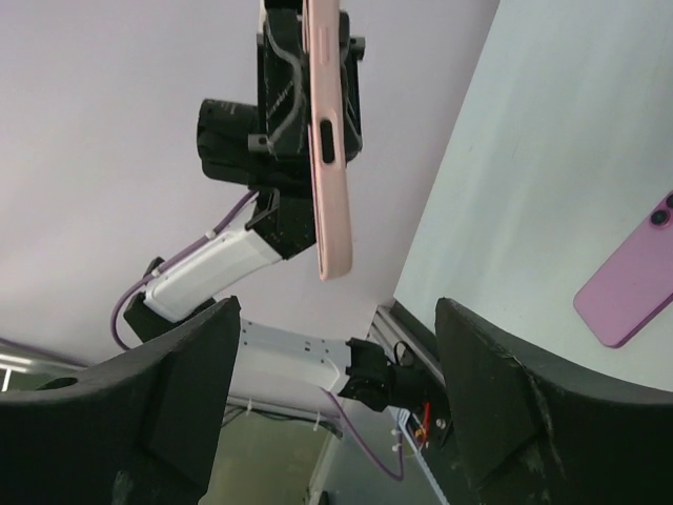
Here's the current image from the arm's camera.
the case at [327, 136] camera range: 0.17 m
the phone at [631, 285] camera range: 0.37 m
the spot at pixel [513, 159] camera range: 0.62 m
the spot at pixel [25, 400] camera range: 0.05 m
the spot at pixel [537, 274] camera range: 0.50 m
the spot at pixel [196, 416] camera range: 0.10 m
